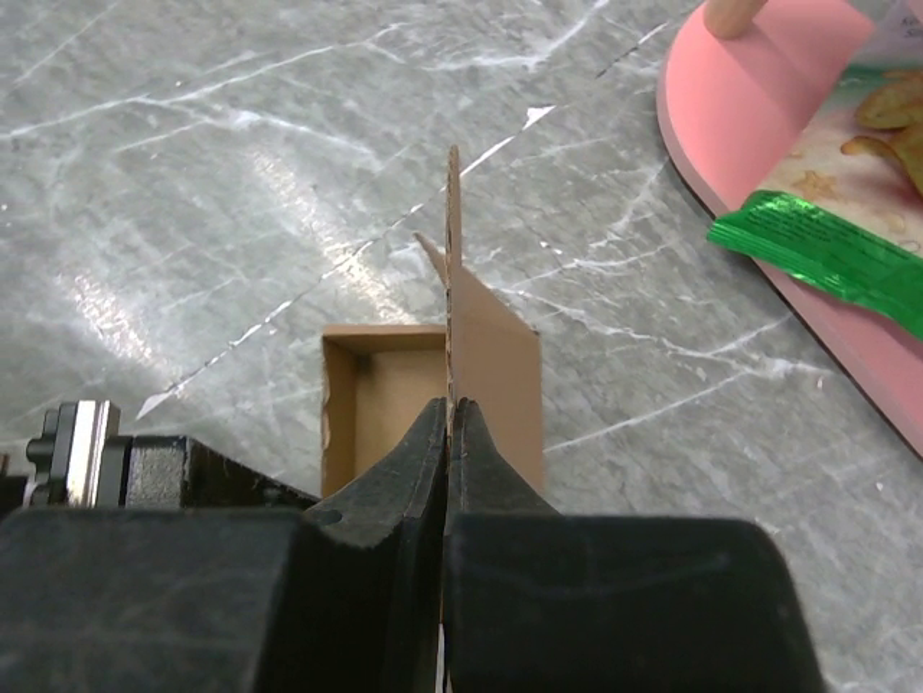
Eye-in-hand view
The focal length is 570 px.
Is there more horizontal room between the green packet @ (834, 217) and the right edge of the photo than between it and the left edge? no
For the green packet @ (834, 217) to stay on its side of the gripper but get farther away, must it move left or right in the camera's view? right
